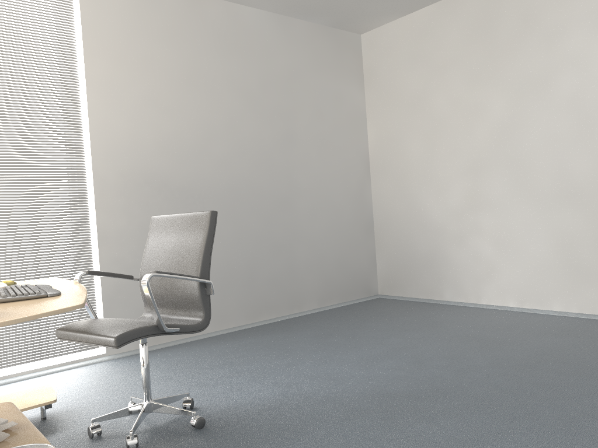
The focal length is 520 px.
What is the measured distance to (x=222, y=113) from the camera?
15.3 feet

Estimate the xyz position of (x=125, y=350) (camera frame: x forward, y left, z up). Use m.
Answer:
(4.01, 1.35, -0.98)

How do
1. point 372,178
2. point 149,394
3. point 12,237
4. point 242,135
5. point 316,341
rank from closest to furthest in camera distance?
point 149,394 → point 12,237 → point 316,341 → point 242,135 → point 372,178

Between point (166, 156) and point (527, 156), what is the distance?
3.09 m

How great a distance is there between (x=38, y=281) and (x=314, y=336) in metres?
2.17

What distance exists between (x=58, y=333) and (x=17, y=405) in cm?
51

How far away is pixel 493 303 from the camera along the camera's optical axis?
483cm

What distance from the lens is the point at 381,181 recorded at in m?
5.77

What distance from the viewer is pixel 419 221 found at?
5418 millimetres

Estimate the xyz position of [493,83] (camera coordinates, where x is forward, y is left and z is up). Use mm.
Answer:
(4697, -1761, 1274)

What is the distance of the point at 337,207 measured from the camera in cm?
554

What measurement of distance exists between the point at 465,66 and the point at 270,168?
6.84 feet

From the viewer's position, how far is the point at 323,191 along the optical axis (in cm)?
541

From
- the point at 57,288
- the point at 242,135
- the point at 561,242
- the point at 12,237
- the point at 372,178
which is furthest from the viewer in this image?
the point at 372,178

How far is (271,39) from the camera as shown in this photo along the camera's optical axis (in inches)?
198

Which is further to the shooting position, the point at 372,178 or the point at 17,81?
the point at 372,178

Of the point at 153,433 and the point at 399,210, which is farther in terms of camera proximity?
the point at 399,210

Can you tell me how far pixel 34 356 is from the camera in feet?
12.0

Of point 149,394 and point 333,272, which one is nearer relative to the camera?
point 149,394

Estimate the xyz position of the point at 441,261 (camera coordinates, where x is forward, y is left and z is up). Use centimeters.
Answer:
(524, -144, -37)

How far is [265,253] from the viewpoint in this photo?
16.1ft

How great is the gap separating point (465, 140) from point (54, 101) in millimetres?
3579

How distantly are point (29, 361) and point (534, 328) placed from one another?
3.72 meters
